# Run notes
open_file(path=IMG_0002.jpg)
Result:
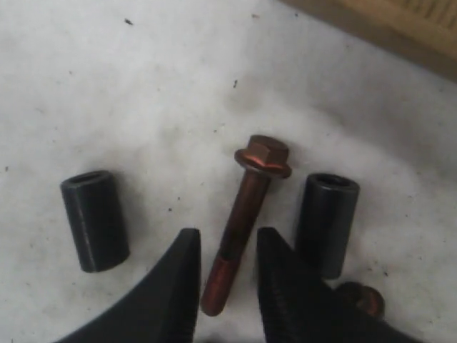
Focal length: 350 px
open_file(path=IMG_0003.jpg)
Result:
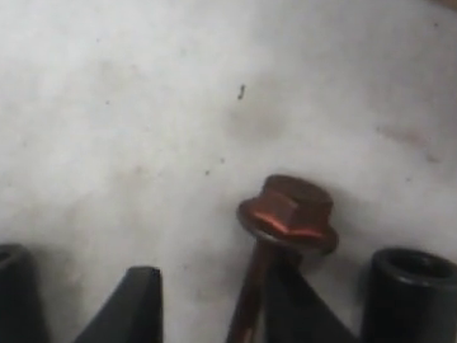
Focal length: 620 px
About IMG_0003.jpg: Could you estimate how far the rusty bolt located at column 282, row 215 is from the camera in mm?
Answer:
117
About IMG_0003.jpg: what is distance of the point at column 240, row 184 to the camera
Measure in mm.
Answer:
130
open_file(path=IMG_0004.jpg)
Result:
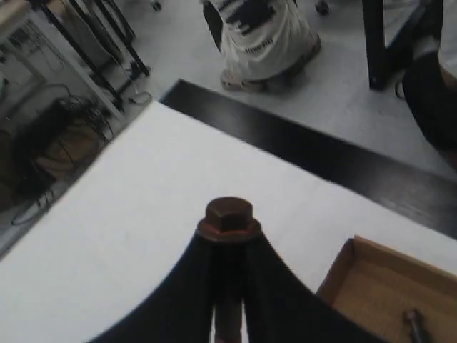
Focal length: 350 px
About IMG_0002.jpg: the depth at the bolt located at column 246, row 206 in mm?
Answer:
123
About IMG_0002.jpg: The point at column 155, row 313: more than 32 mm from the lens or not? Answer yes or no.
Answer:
yes
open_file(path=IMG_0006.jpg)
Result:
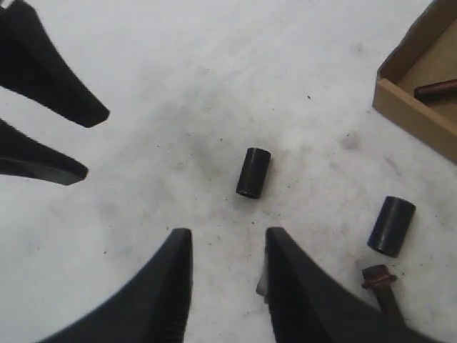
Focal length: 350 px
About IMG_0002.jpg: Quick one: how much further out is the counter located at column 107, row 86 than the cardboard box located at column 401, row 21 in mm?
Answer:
46
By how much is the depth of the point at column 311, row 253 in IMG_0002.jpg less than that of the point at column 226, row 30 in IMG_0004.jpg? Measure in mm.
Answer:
1300
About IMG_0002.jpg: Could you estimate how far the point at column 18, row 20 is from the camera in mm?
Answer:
124
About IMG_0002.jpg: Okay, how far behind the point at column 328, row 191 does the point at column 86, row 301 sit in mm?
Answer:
32
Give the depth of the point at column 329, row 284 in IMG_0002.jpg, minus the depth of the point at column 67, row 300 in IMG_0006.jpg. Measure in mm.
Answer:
-119
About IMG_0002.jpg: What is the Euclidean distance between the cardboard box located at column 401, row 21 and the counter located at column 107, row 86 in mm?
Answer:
95
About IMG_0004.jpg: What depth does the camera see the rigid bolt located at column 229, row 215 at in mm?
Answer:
104
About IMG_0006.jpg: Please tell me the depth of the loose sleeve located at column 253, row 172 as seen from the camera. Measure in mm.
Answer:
239
